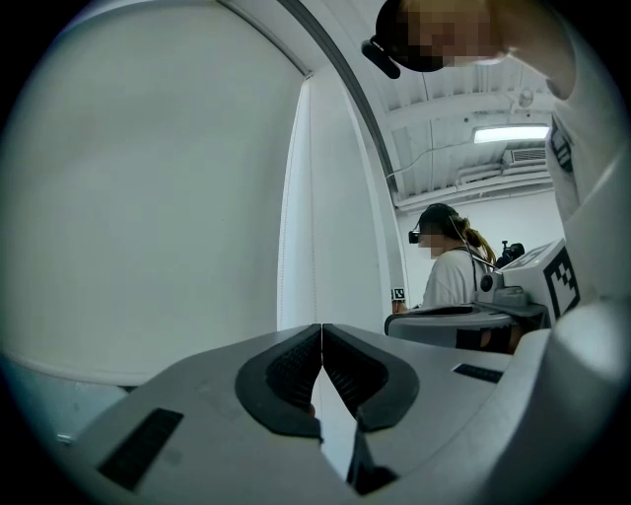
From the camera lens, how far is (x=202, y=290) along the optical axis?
0.167 metres

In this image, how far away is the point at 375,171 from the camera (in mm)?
1101

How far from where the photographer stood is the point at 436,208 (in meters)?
0.521

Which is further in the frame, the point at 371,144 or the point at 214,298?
the point at 371,144

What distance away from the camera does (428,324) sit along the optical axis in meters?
0.087

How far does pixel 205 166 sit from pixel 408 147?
2.016 metres

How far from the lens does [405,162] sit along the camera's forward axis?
61.58 inches

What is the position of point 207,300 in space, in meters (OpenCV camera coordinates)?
(-0.148, 0.064, 0.169)

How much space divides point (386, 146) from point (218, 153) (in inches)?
63.02

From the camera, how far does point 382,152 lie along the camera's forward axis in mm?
1342

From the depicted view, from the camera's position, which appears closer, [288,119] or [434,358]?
[434,358]

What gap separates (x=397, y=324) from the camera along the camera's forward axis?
0.108 metres

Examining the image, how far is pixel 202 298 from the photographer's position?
0.164 m

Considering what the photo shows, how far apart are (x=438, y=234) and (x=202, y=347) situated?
0.759 m

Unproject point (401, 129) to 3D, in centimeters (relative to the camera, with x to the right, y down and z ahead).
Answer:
(88.0, -128.3, 116.0)

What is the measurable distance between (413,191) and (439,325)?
2.728m

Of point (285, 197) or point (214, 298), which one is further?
point (285, 197)

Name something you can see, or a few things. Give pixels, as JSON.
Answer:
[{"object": "blind", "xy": [148, 197]}]
